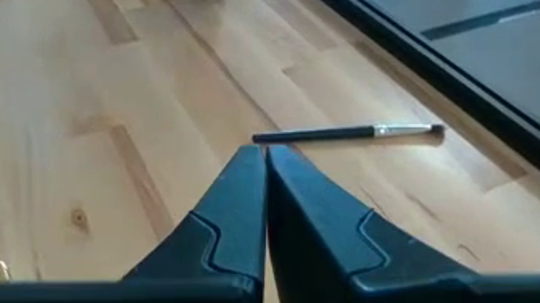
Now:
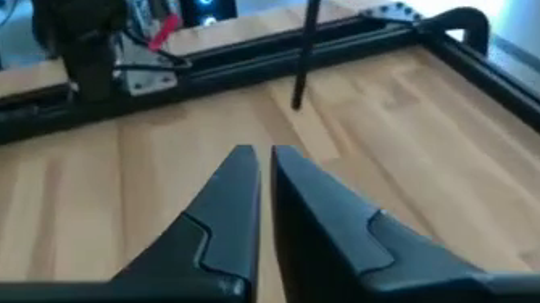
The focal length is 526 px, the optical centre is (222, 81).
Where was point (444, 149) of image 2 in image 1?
[235, 2]
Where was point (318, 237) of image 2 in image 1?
on the gripper
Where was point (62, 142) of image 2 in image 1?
out of view
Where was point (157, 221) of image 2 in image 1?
out of view
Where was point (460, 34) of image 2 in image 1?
out of view
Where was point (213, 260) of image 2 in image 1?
on the gripper
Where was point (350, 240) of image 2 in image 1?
on the gripper
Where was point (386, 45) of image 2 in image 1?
out of view
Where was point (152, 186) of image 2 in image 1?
out of view
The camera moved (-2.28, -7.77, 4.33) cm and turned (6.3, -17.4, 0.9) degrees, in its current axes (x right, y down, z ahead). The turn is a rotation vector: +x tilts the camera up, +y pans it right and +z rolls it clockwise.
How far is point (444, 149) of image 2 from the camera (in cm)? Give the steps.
Same point in image 1: (235, 2)
Lens distortion: small
Corrected for the turn = (235, 2) rotated by (-6.3, 17.4, -0.9) degrees = (399, 57)
Shift in y = 57 − 149 = -92 px
Pixels from centre = 57 − 81 = -24 px
Depth = (focal length × move down − pixels from centre × move ahead) ÷ shift = (526 × (-7.77) − (-24) × 4.33) ÷ (-92) = (-4087.02 − (-103.92)) ÷ (-92) = -3983.1 ÷ (-92) = 43.3 cm
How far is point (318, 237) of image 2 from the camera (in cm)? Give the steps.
Same point in image 1: it moves with the camera, so can't triangulate
Depth by eye ≈ 7.3 cm
